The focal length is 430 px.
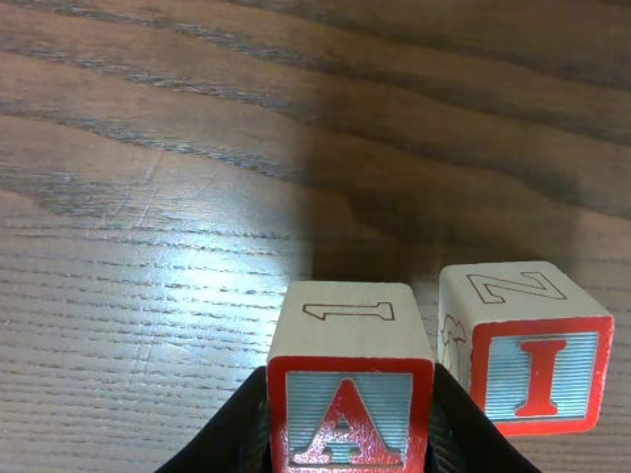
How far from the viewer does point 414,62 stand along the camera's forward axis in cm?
9.7

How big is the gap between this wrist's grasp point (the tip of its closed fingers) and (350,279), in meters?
0.030

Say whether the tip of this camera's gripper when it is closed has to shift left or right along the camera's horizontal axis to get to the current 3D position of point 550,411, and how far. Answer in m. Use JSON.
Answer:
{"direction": "right", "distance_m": 0.045}

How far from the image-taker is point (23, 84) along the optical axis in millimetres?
104

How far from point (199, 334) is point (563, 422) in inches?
3.70

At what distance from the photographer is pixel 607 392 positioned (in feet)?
0.396

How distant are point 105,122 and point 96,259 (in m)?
0.036

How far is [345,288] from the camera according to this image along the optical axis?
9.9 centimetres

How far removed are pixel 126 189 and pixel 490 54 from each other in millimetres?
94

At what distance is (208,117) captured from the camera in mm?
104

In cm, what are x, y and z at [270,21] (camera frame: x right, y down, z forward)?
(-1.0, -4.8, 9.6)

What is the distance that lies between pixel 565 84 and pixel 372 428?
8.8 centimetres

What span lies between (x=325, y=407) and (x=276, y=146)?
6.1 centimetres

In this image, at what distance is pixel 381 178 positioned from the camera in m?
0.105

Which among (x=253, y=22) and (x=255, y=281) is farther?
(x=255, y=281)

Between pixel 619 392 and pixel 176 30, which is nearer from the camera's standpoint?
pixel 176 30

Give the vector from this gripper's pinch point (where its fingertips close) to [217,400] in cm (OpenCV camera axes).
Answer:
(-3.5, 1.5, 3.5)

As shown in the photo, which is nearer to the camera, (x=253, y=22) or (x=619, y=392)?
(x=253, y=22)

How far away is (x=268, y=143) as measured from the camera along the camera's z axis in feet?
0.343

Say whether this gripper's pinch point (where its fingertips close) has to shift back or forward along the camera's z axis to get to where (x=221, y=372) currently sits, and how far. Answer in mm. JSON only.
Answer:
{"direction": "forward", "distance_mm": 32}

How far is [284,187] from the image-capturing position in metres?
0.108

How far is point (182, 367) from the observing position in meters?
0.127

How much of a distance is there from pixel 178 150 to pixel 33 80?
0.036m

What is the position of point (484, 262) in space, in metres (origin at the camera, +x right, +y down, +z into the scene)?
(0.045, 0.007, 0.111)

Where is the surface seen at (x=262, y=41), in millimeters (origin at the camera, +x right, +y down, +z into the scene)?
(-12, -44, 98)
